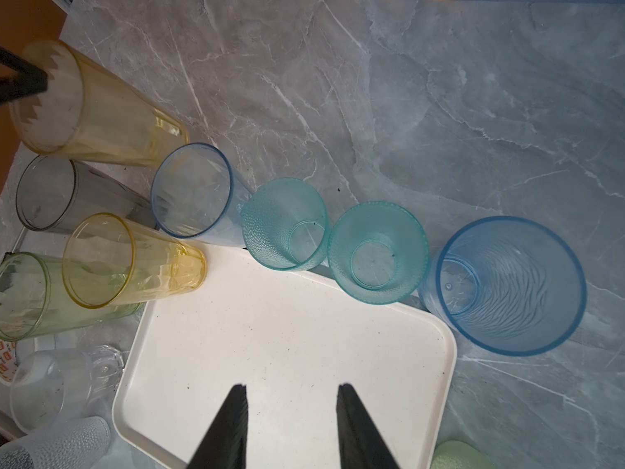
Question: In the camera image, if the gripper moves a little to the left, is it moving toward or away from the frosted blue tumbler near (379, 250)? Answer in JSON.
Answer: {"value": "away from"}

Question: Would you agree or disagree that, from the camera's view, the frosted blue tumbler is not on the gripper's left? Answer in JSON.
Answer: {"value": "agree"}

